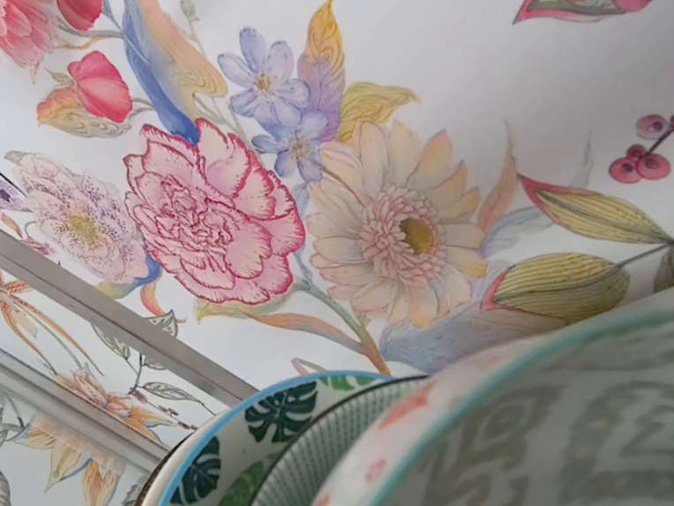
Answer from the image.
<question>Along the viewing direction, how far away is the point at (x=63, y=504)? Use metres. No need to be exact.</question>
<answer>Somewhere near 0.67 m.</answer>
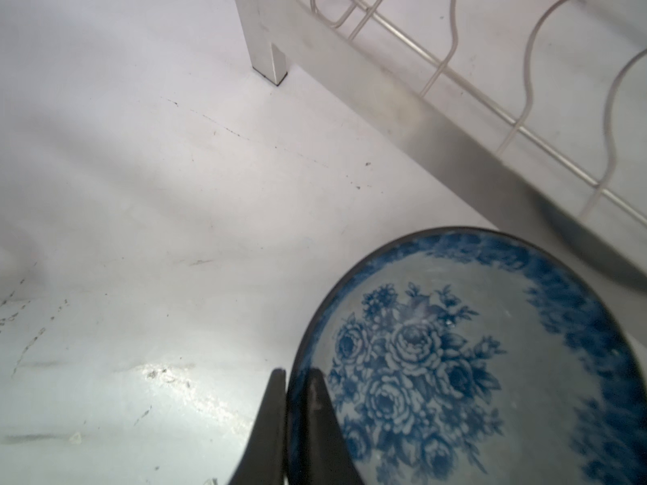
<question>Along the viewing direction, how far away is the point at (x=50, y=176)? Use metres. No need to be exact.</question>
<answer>Somewhere near 0.14 m.</answer>
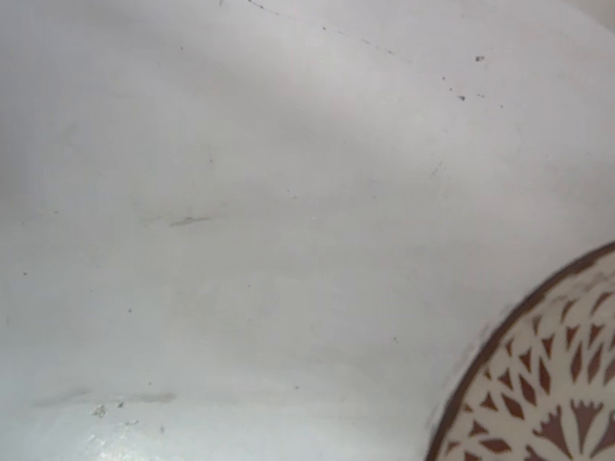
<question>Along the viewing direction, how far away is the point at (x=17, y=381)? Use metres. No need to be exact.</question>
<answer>Somewhere near 0.19 m.</answer>
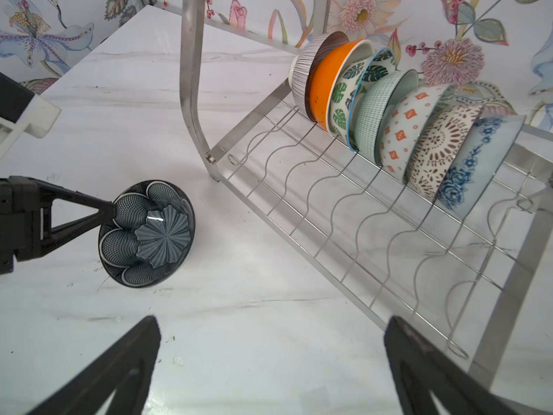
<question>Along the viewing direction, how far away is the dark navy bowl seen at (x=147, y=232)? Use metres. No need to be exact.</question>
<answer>Somewhere near 0.29 m.</answer>
